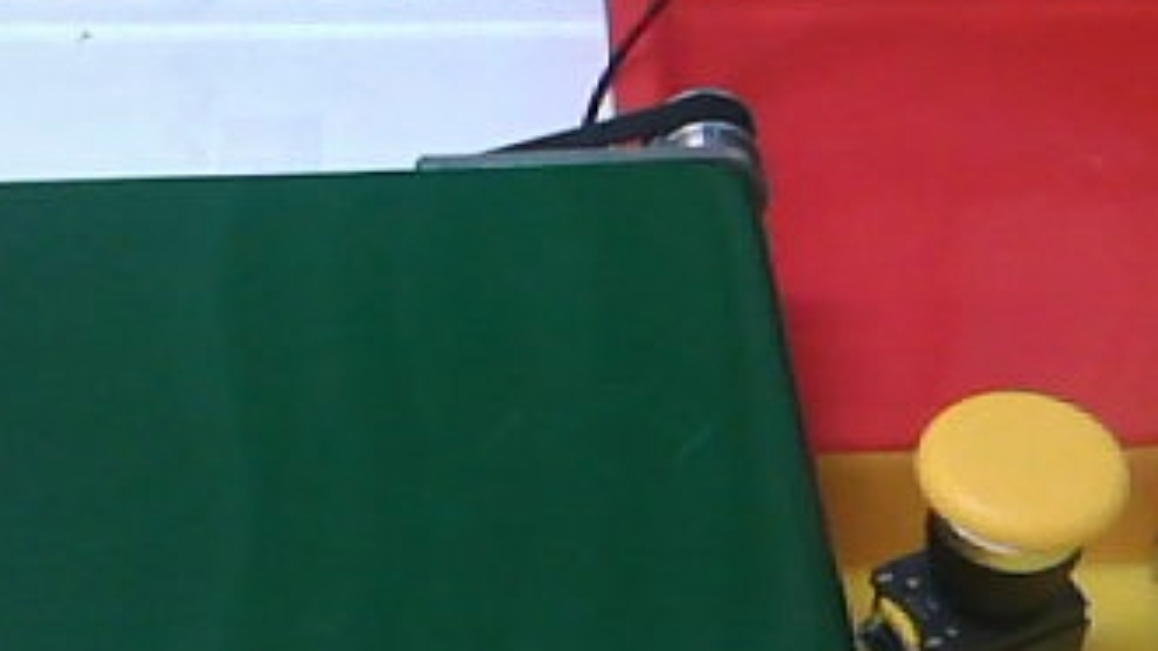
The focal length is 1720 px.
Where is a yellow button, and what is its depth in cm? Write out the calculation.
Position in the image: (1019, 467)
Edges: (918, 476), (1128, 476)
Size in the image = 1128 - 918 = 210 px
Real size ≈ 3.7 cm
Depth = focal length · real size / size in the image = 1720 · 3.7 / 210 = 30.3 cm
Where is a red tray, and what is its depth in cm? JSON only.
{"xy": [1110, 117], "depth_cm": 51.0}
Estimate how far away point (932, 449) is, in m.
0.323
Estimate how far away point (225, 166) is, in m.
0.508
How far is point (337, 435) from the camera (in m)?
0.336
